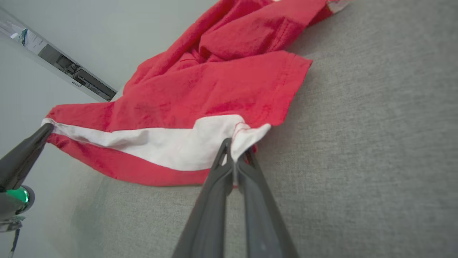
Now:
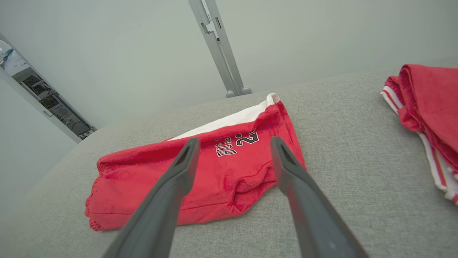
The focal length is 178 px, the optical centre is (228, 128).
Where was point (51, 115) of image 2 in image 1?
[81, 86]
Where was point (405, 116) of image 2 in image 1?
out of view
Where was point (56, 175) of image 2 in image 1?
hidden
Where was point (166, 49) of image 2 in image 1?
out of view
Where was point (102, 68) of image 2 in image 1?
[114, 23]
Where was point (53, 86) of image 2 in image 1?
[75, 59]
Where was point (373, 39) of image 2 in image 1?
out of view
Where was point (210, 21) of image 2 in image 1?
out of view
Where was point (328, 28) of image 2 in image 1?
out of view
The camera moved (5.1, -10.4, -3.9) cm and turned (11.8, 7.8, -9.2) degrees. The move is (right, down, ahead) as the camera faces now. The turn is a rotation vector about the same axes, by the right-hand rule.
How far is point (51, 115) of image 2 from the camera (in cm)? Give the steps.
In image 1: (81, 86)
Lens distortion: too large to triangulate
Depth ~ 85.0 cm
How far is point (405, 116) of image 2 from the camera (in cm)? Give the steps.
In image 1: out of view, so can't triangulate
Depth ~ 19.2 cm
